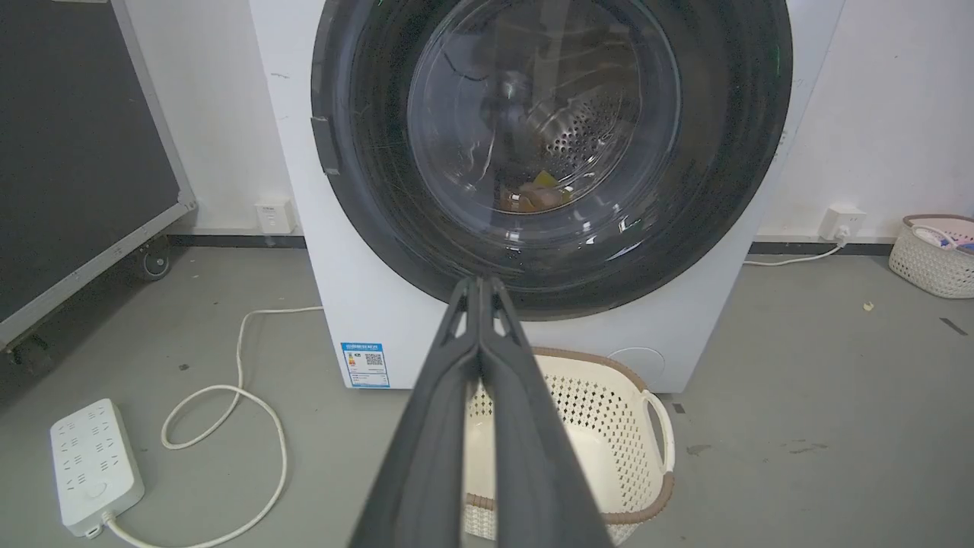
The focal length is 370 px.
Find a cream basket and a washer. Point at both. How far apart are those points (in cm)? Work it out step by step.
Cream basket: pixel (603, 398), depth: about 58.7 cm
Washer: pixel (536, 141), depth: about 46.3 cm
Difference across the image: about 38.6 cm
Depth difference = 58.7 - 46.3 = 12.4 cm
Straight-line distance = sqrt(difference across the image^2 + depth difference^2) = sqrt(38.6^2 + 12.4^2) = 40.5 cm
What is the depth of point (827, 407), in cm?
66.5
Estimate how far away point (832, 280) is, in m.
1.006
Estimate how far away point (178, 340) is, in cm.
81.2
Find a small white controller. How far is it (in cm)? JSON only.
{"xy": [96, 470], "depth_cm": 53.0}
